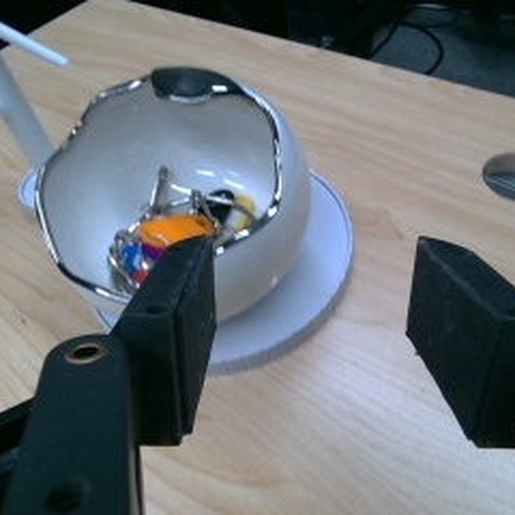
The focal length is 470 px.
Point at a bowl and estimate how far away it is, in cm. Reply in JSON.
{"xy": [177, 166], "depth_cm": 29.1}
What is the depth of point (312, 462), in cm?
22.0
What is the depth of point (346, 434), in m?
0.227
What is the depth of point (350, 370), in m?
0.246
